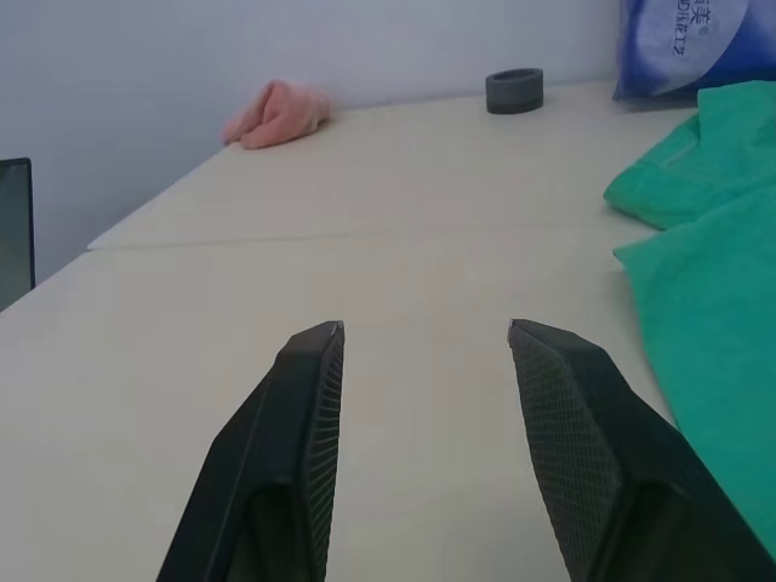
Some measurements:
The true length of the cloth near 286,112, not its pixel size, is 107 millimeters.
